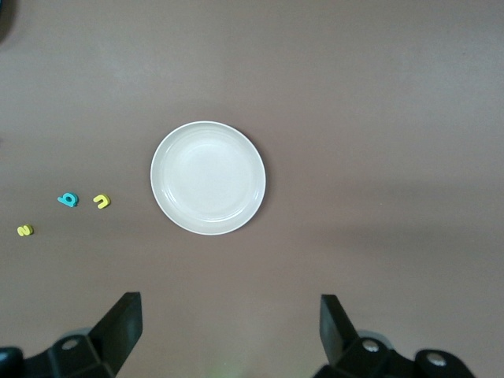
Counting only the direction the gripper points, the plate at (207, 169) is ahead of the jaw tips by 15.1 inches.
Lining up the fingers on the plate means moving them 2.7 inches to the left and 2.0 inches up.
